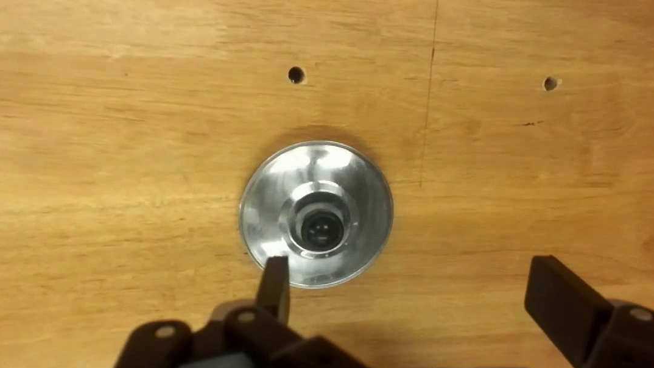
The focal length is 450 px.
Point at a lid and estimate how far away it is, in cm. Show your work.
Pixel: (269, 194)
Edges: (251, 176), (381, 250)
Apparent size = sqrt((381 - 251)^2 + (250 - 176)^2) = 150 px
Actual size: about 9.3 cm
Distance = focal length * actual size / apparent size = 450 * 9.3 / 150 = 27.9 cm
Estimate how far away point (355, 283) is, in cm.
30.0
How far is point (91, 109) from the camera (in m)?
0.241
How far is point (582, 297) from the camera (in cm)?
12.8
